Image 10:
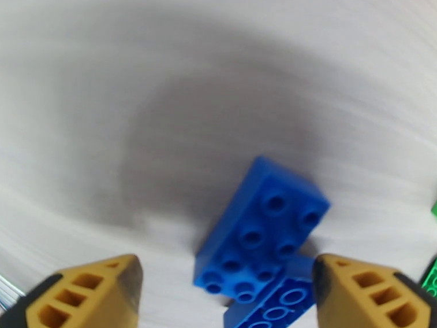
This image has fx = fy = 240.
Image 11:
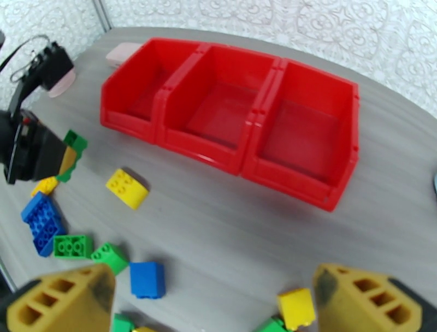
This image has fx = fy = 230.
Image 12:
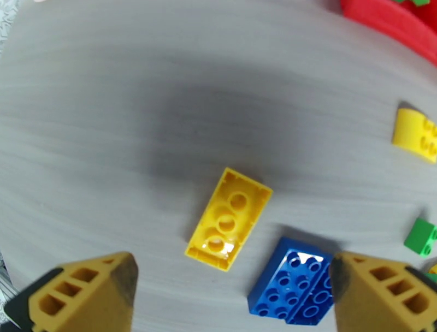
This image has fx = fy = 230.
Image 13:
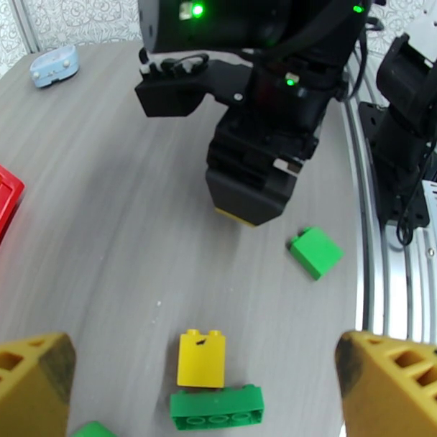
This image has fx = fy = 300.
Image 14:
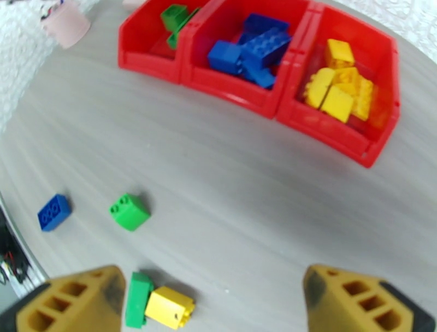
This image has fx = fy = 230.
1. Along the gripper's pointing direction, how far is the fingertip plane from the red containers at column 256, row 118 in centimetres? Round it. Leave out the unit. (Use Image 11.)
18
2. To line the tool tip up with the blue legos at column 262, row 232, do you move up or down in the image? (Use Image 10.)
up
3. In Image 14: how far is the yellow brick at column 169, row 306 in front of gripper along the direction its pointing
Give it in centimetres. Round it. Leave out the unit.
5
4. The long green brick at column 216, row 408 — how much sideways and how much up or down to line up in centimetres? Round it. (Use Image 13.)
1 to the right; 11 down
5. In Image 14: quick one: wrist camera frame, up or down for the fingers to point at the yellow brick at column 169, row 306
down
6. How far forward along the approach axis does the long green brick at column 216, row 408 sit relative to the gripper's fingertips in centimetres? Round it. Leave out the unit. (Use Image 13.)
3
